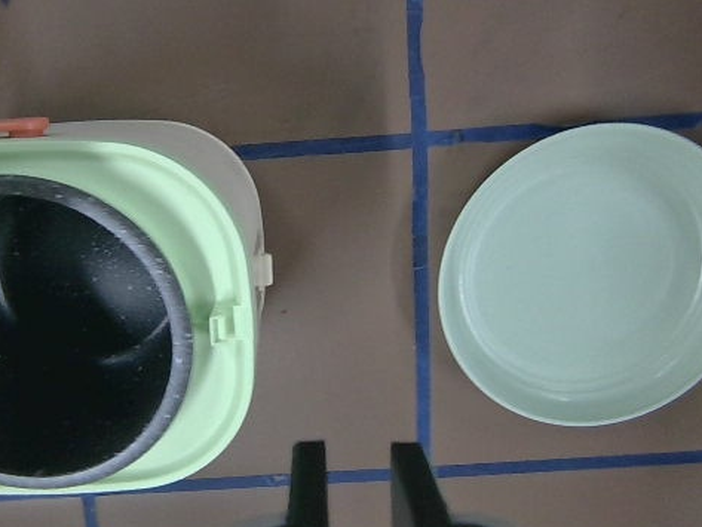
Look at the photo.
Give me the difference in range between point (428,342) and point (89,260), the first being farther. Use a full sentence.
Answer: Point (428,342) sits deeper in the scene than point (89,260), by 81 mm.
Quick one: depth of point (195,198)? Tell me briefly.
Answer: The distance between the lens and point (195,198) is 267 mm.
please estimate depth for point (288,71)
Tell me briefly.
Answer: The depth of point (288,71) is 419 mm.
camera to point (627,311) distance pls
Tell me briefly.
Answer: The scene depth at point (627,311) is 469 mm.
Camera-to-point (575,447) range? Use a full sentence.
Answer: From the viewpoint of this photo, point (575,447) is 507 mm away.
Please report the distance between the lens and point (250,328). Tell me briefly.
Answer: The distance between the lens and point (250,328) is 285 mm.
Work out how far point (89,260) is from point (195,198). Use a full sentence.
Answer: A straight line from point (89,260) to point (195,198) would be 161 mm long.
